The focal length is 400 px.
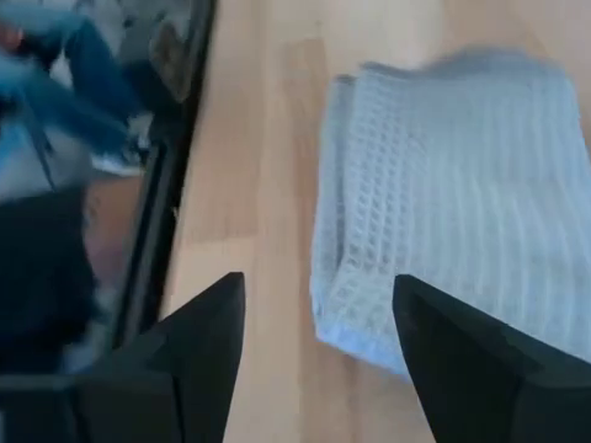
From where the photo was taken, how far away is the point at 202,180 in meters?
0.25

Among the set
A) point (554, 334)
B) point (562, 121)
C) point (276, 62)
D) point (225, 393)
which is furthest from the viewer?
point (276, 62)

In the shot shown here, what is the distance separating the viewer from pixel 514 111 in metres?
0.20

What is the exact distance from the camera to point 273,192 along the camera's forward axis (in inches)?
9.24

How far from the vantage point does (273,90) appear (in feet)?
0.95

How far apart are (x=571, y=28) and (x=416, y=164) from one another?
0.580 ft

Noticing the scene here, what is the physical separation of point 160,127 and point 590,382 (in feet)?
0.90

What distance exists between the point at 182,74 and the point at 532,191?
231 millimetres

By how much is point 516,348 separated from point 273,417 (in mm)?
125

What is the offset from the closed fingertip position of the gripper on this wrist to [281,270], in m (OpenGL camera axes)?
(-0.016, -0.006, -0.095)

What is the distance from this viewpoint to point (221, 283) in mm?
92

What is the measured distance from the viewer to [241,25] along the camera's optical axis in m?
0.35

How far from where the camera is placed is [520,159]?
0.641 feet

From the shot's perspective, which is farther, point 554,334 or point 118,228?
point 118,228

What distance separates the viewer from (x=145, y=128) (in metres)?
0.28

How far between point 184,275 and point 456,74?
0.608 ft

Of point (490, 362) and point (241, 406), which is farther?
point (241, 406)

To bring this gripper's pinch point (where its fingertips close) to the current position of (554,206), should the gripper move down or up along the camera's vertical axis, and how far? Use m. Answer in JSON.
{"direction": "up", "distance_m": 0.026}

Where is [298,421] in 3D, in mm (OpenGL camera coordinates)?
(1, -82, -163)

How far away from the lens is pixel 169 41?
267 mm

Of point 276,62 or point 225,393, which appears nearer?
point 225,393

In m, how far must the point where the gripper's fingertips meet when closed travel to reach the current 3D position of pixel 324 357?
0.08

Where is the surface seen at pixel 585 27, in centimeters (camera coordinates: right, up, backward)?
(19.8, 13.2, -27.3)

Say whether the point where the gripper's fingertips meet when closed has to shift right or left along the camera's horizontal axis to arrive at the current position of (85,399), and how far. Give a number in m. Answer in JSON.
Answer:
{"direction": "left", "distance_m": 0.027}

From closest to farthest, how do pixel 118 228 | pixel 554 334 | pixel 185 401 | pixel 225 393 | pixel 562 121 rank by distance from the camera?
pixel 185 401
pixel 225 393
pixel 554 334
pixel 562 121
pixel 118 228

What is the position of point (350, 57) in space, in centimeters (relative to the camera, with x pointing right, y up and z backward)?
(4.1, 12.2, -29.8)

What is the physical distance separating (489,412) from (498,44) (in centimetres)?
28.5
